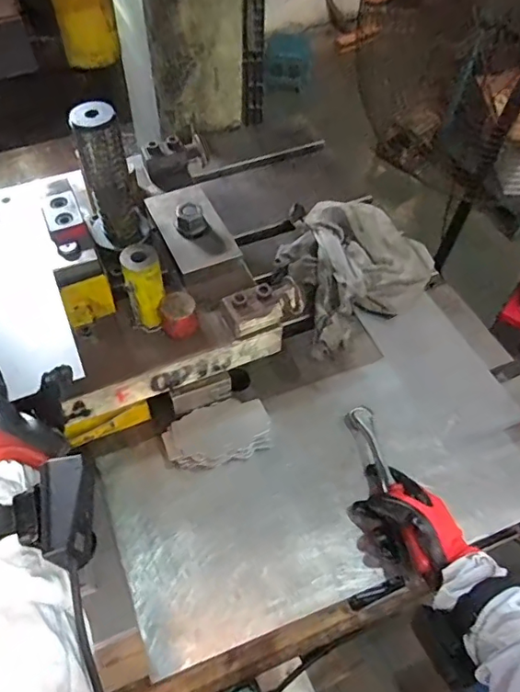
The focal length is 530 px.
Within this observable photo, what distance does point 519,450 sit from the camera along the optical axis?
690mm

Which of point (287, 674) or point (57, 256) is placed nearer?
point (57, 256)

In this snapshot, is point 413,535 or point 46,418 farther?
point 413,535

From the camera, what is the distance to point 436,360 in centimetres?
75.9

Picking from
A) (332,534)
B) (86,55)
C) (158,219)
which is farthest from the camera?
(158,219)

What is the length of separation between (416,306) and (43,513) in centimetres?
62.3

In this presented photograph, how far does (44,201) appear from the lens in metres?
0.600

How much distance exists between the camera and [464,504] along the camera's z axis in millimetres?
639

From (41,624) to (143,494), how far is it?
0.327 m

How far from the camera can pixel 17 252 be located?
1.846 ft

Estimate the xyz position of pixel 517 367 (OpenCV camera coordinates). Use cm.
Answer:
(58.4, 4.9, 124.2)

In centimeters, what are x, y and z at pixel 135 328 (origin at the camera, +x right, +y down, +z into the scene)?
(-14.6, -2.0, 61.2)

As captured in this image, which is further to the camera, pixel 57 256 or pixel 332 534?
pixel 332 534

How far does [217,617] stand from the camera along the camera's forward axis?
55.6 cm

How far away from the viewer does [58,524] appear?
12.76 inches

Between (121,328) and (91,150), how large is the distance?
0.197 meters

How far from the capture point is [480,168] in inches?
99.73

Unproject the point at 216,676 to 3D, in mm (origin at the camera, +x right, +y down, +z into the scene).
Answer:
(-100, 751, 1174)

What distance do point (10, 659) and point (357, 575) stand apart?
0.402 metres

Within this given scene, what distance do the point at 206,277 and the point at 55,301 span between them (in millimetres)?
190

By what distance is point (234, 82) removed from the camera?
1034 mm

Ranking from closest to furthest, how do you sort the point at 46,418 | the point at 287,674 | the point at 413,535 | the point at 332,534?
the point at 46,418 < the point at 413,535 < the point at 332,534 < the point at 287,674

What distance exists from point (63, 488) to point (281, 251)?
0.586m
